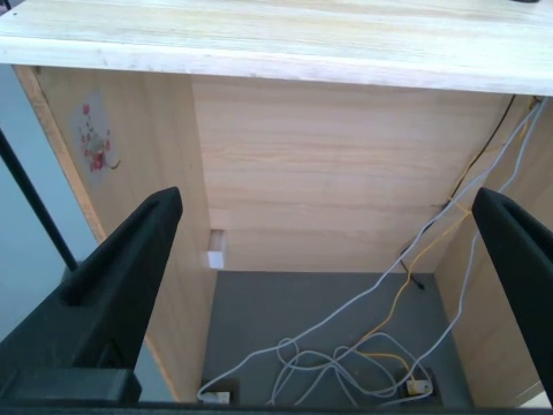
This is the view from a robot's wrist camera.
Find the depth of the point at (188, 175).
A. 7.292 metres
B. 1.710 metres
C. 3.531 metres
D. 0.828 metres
D. 0.828 metres
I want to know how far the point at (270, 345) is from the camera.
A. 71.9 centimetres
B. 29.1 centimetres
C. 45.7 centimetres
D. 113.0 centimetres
D. 113.0 centimetres
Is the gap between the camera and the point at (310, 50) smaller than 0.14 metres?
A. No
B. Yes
A. No
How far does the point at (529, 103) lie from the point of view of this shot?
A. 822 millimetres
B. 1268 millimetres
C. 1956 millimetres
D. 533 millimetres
A. 822 millimetres
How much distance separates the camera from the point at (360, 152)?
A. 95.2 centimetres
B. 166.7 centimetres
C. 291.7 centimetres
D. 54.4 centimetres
A. 95.2 centimetres
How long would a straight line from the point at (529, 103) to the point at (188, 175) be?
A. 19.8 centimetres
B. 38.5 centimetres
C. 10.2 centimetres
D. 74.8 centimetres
D. 74.8 centimetres
